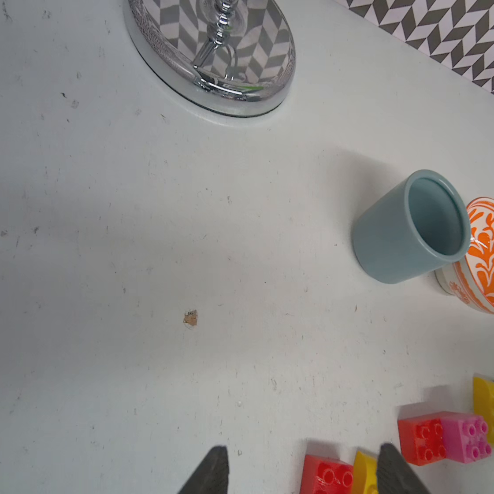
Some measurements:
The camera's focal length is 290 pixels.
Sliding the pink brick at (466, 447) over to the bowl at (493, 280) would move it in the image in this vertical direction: up.
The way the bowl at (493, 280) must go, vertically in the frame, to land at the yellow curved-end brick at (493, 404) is down.
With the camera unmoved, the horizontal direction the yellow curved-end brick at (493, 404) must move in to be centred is left.
